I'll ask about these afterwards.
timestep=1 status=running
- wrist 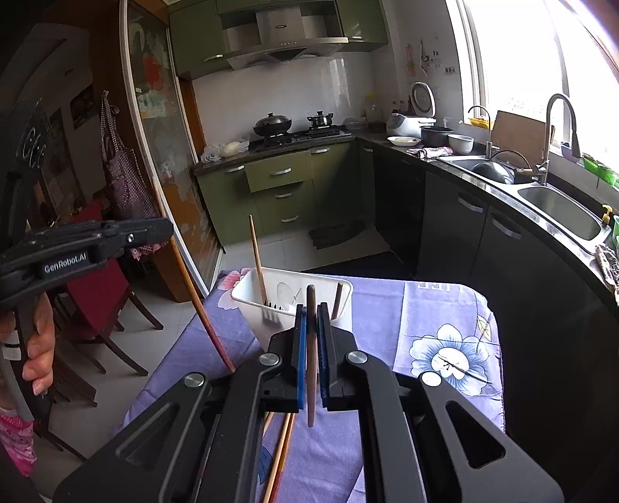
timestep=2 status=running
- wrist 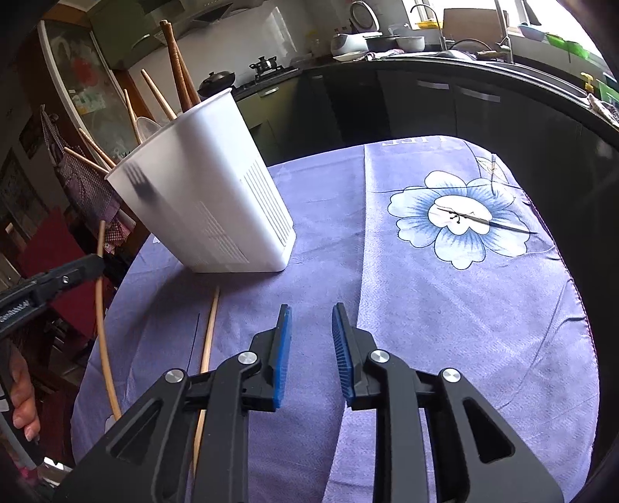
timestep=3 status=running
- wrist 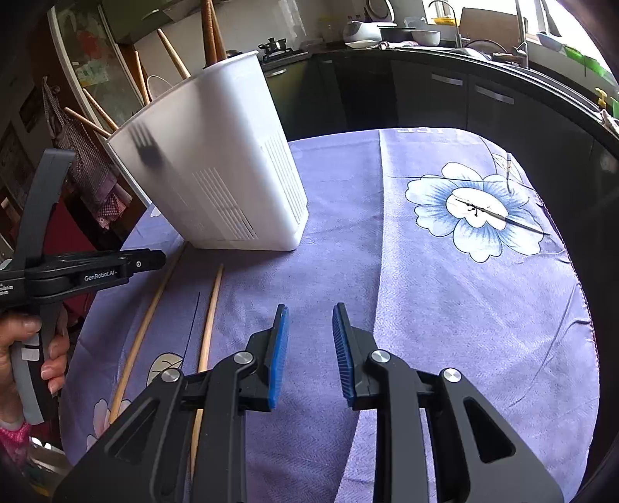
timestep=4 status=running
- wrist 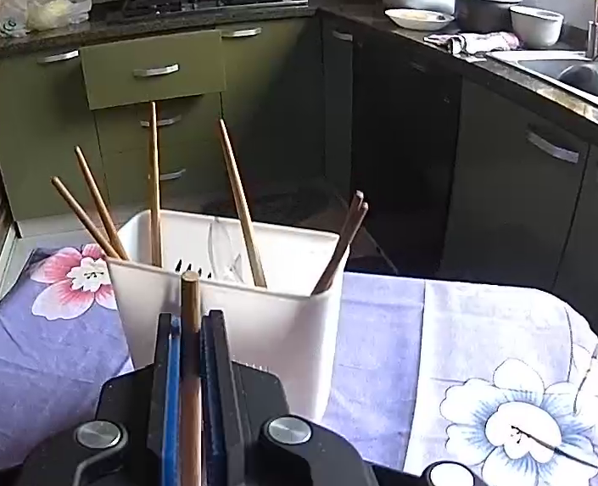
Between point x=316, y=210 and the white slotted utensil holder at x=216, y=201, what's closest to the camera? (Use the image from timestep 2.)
the white slotted utensil holder at x=216, y=201
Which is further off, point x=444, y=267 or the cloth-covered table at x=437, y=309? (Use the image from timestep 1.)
point x=444, y=267
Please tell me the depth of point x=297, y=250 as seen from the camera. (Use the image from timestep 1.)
about 197 centimeters
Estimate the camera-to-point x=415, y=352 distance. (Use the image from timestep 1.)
about 34 centimeters
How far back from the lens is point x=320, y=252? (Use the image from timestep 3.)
about 20 centimeters
